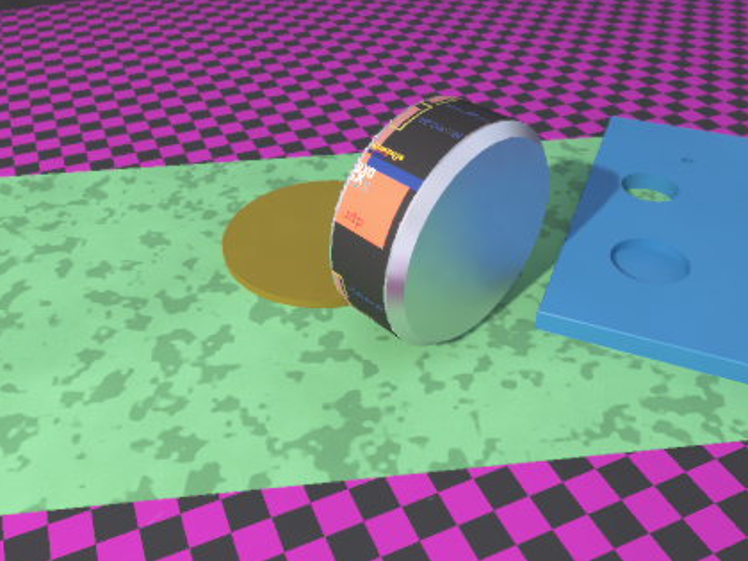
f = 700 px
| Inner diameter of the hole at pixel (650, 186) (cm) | 2.6 |
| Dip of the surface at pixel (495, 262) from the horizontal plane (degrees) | 90 |
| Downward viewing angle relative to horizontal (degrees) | 39 |
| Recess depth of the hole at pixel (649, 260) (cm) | 0.5 |
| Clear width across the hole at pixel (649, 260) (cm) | 3.2 |
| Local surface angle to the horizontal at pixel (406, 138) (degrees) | 23 |
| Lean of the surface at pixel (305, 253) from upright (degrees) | 90 |
